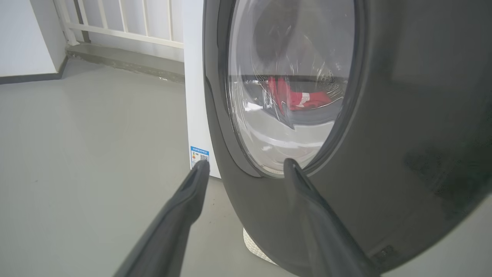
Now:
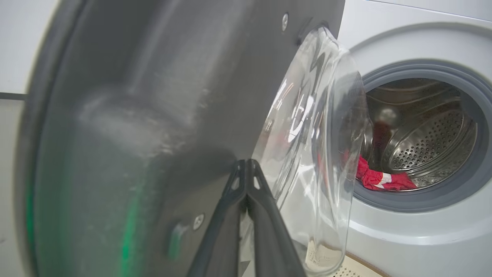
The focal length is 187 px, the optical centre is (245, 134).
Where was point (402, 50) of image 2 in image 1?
out of view
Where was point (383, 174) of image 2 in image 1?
[303, 94]
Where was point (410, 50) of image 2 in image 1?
out of view
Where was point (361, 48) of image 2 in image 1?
out of view
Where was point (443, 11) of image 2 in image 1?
out of view
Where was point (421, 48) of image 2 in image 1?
out of view
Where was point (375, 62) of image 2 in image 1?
out of view
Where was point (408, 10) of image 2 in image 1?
out of view
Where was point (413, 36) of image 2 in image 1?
out of view
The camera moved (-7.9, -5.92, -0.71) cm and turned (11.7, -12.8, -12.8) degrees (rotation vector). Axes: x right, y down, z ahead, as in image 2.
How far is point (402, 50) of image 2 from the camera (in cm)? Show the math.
Same point in image 1: out of view, so can't triangulate
Depth ≈ 32.7 cm
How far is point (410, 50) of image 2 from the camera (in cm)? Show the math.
Same point in image 1: out of view, so can't triangulate
Depth ≈ 32.1 cm
